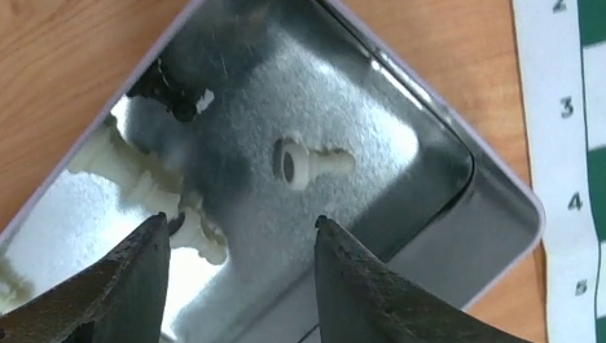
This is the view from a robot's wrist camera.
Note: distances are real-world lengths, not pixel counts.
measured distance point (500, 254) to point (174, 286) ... 0.115 metres
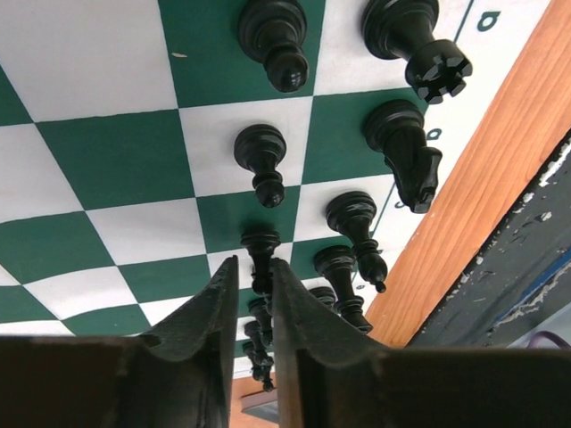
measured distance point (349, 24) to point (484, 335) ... 0.347 metres
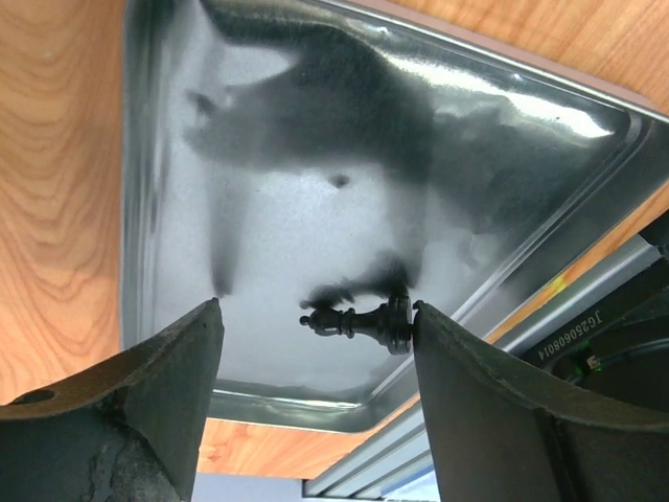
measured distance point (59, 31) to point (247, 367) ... 0.147 metres
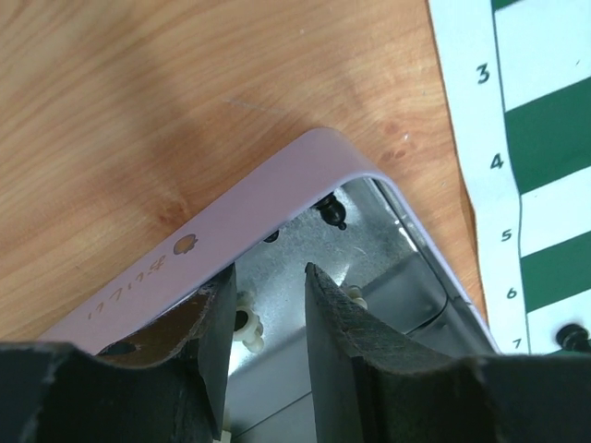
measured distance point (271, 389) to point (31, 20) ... 0.187 metres
